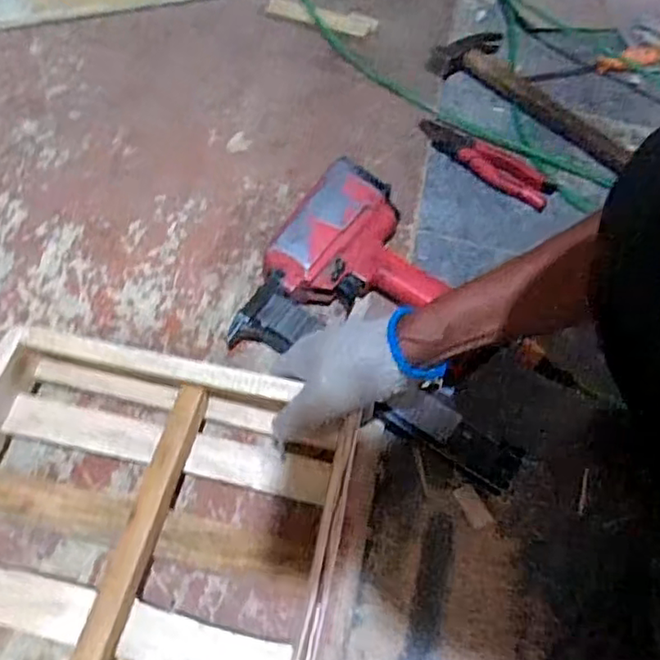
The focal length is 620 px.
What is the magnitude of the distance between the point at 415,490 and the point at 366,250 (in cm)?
23.8

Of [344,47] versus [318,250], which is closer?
[318,250]

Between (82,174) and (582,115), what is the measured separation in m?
0.68

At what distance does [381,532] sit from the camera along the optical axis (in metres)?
0.55

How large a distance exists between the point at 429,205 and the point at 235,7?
17.96 inches

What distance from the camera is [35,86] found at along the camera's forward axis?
2.660 ft

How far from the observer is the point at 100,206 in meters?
0.71

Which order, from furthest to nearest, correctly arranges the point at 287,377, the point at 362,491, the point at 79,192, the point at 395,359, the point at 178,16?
the point at 178,16
the point at 79,192
the point at 362,491
the point at 287,377
the point at 395,359

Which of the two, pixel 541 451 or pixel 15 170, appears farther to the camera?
pixel 15 170

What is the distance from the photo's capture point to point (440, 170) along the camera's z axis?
2.560 ft

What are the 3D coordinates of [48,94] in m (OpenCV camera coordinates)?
(-0.368, -0.308, 0.813)

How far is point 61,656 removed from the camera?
462mm

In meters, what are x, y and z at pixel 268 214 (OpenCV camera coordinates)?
(-0.070, -0.132, 0.709)

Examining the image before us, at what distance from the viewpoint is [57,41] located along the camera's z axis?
0.86 meters

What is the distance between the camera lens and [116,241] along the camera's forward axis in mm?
681

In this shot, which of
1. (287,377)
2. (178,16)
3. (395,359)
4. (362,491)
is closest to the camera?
(395,359)

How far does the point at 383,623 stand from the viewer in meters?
0.50

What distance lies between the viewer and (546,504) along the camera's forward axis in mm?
573

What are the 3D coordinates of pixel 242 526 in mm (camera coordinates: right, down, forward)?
(-74, 166, 526)

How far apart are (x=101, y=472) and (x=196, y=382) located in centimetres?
12.4

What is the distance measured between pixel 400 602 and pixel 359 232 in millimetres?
347

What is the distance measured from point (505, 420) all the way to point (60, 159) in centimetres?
58.8

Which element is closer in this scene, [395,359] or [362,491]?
[395,359]
